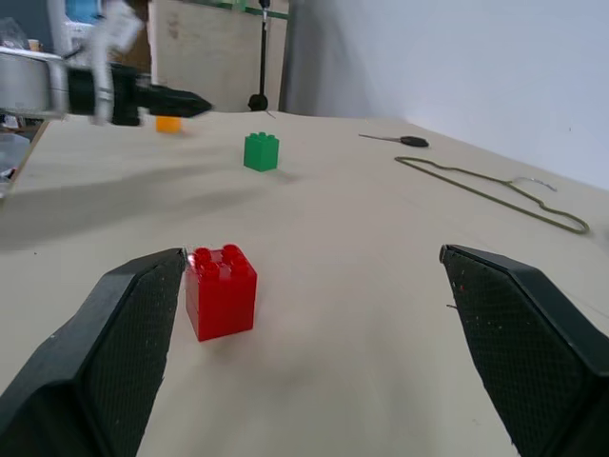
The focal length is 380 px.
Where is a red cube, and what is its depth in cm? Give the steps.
Location: (222, 290)
Edge pixels: (221, 248), (221, 336)
Span in pixels = 336 - 248 = 88 px
Real span ~ 4.8 cm
Distance = focal length * real span / span in pixels = 380 * 4.8 / 88 = 20.7 cm
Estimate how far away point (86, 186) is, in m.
0.361
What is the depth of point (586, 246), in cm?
37.1
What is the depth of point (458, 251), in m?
0.096
